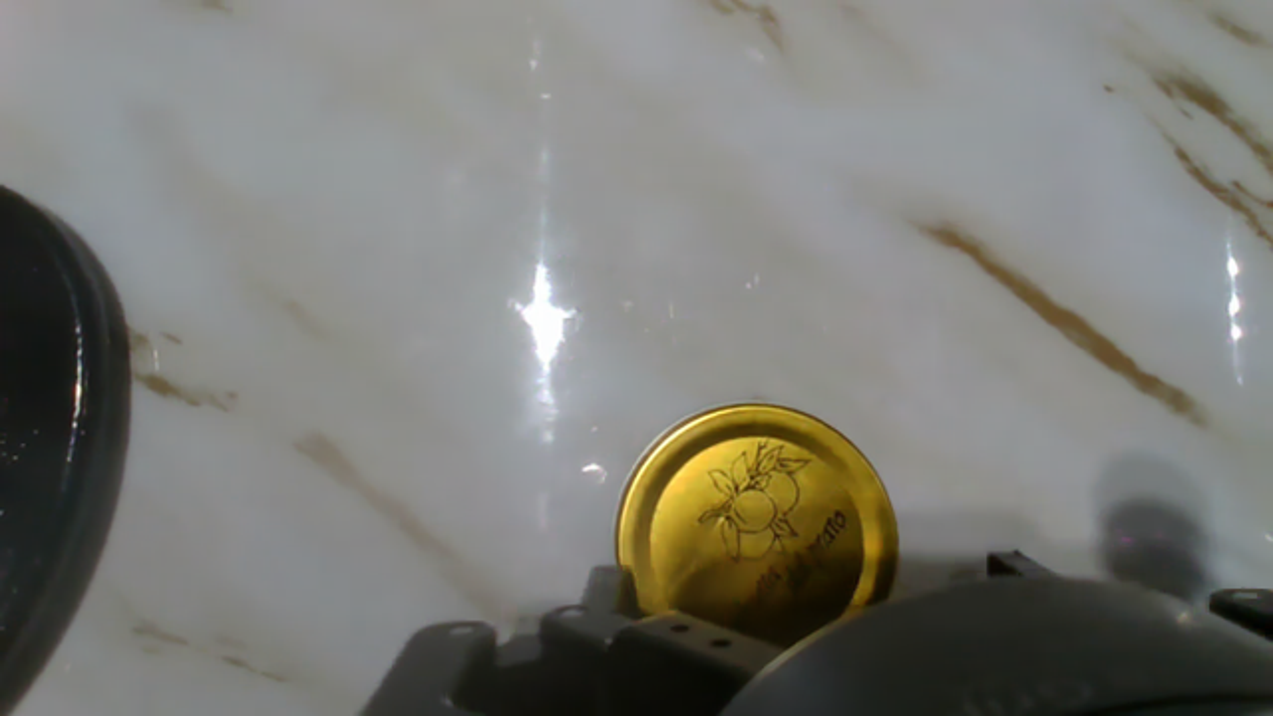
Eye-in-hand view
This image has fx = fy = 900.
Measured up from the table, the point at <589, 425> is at 0.0 cm.
